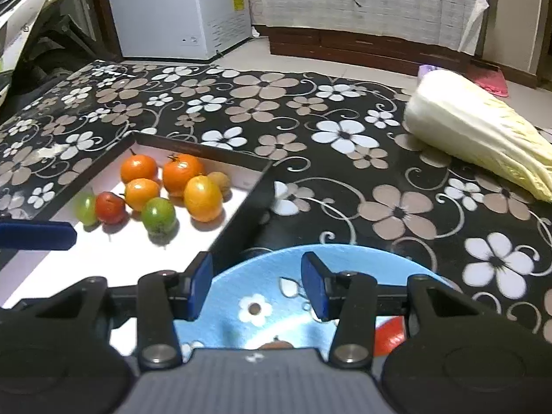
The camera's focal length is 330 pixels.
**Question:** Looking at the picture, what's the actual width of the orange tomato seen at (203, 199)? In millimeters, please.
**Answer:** 32

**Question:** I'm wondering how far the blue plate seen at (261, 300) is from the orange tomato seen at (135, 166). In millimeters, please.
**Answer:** 178

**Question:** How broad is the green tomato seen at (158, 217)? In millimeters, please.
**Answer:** 30

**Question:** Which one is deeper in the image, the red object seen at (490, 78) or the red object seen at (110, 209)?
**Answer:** red object seen at (490, 78)

